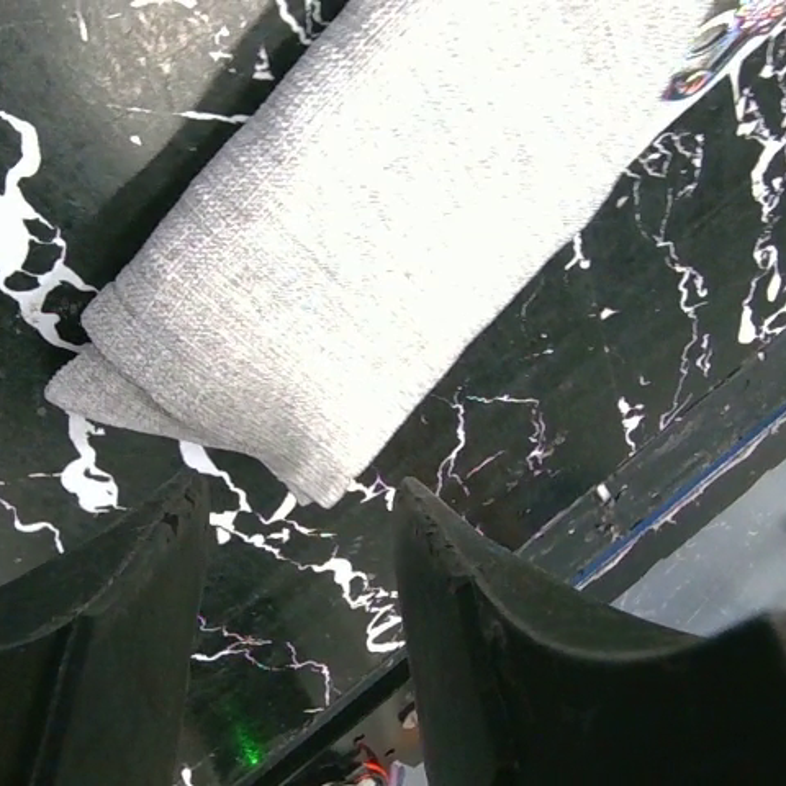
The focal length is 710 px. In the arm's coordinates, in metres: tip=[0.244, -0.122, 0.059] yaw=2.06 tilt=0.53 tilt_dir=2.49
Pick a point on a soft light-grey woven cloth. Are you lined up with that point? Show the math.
Soft light-grey woven cloth: pixel (424, 162)
Spot straight below the gripper: (268, 445)
Offset right in the picture ≈ 0.041 m
Offset up in the picture ≈ 0.055 m
Picture right, in the arm's axes = (cos(yaw), sin(yaw)) = (cos(2.06), sin(2.06)) = (-0.470, 0.883)
Picture up, in the arm's axes = (-sin(yaw), cos(yaw)) = (-0.883, -0.470)
Move = offset right · picture right + offset up · picture up = 0.041 · (-0.470, 0.883) + 0.055 · (-0.883, -0.470) = (-0.068, 0.010) m
Target = tip + move = (0.244, -0.122) + (-0.068, 0.010) = (0.176, -0.112) m
Length of the move = √((-0.068)² + 0.010²) = 0.069 m
Lined up (within 0.02 m)? 0.069 ≥ 0.02, so no
